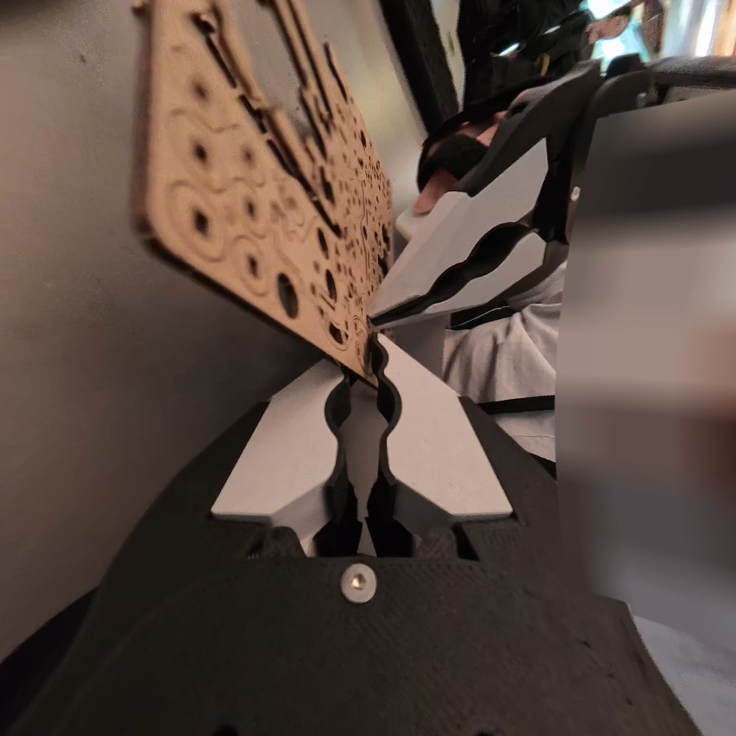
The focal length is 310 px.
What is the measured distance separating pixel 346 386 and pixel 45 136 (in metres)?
0.102

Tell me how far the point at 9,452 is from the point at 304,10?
247 mm

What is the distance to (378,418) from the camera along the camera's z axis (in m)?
0.190

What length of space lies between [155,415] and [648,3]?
5.884 meters

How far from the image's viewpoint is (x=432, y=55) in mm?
318

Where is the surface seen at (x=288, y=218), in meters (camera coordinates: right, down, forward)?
(-0.020, -0.038, 0.079)

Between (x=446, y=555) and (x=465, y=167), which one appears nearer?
(x=446, y=555)

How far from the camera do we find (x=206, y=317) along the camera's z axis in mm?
106

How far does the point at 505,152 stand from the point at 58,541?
7.29 inches

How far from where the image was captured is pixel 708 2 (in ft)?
12.261

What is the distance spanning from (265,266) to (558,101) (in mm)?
141

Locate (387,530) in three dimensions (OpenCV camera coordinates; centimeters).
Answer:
(1.1, 9.4, 17.8)

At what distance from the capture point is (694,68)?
0.130m

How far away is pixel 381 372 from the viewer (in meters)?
0.108

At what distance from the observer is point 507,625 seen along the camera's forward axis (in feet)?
0.149

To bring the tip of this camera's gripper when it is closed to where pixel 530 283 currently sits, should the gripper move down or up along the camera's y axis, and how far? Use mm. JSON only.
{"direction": "up", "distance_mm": 33}

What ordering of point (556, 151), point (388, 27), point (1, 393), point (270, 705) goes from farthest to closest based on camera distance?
point (388, 27) > point (556, 151) > point (1, 393) > point (270, 705)

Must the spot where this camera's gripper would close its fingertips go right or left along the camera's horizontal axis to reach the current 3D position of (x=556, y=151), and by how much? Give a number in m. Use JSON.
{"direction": "right", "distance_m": 0.083}

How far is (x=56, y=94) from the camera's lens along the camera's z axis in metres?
0.079

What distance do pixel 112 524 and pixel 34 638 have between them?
22 mm

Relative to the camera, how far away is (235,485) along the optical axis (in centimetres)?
7.0

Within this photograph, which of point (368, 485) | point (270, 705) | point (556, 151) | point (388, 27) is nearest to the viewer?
point (270, 705)

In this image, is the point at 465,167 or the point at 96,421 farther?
the point at 465,167

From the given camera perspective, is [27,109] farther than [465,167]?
No

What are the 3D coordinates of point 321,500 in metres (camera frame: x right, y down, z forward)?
(-0.010, 0.030, 0.070)

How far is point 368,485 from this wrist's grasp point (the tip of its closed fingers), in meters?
0.083

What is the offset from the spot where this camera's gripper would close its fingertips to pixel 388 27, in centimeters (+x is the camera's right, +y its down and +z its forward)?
(1.9, -29.0, 12.3)
